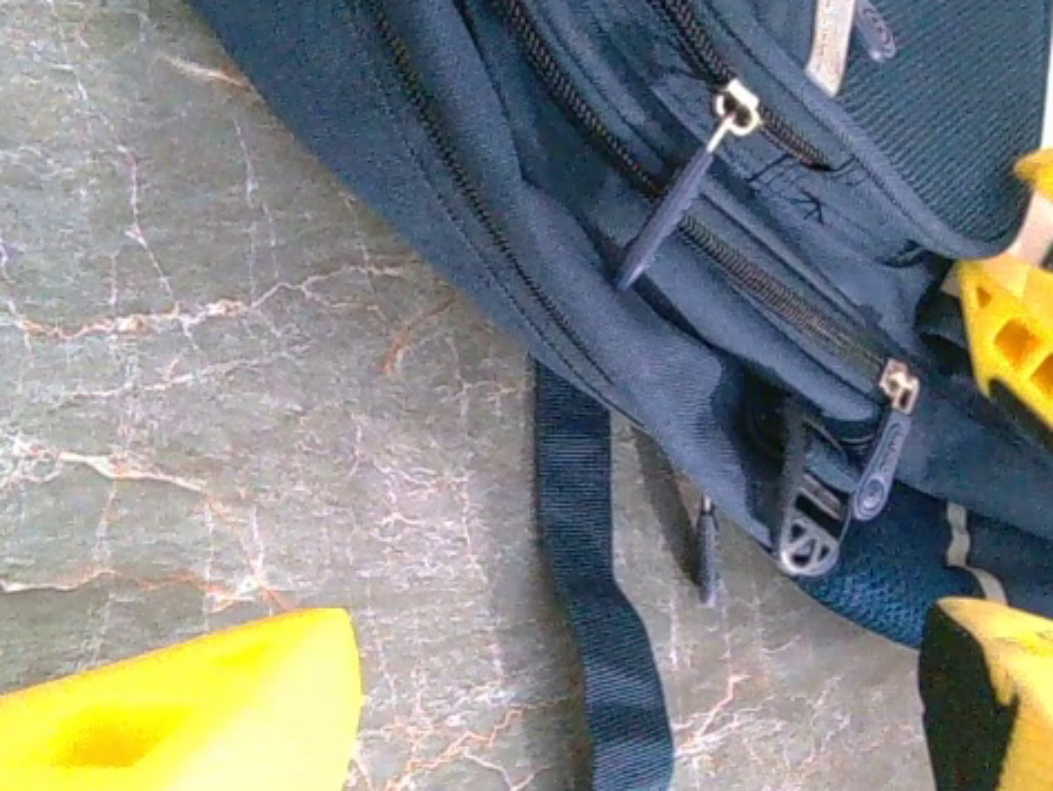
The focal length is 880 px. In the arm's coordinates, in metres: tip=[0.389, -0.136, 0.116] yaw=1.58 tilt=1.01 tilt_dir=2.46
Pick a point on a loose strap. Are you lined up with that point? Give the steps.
Loose strap: at (591, 591)
Where the gripper would land if it went straight down: (253, 613)
Gap right in the picture ≈ 0.082 m
Gap up in the picture ≈ 0.002 m
Picture right, in the arm's axes = (cos(yaw), sin(yaw)) = (cos(1.58), sin(1.58)) = (-0.009, 1.000)
Picture up, in the arm's axes = (-sin(yaw), cos(yaw)) = (-1.000, -0.009)
Move = gap right * picture right + gap up * picture up = 0.082 * (-0.009, 1.000) + 0.002 * (-1.000, -0.009) = (-0.003, 0.082) m
Goal = tip + move = (0.389, -0.136) + (-0.003, 0.082) = (0.386, -0.054) m
Distance to move = sqrt((-0.003)^2 + 0.082^2) = 0.082 m
Lined up (within 0.02 m)? 0.082 >= 0.02, so no
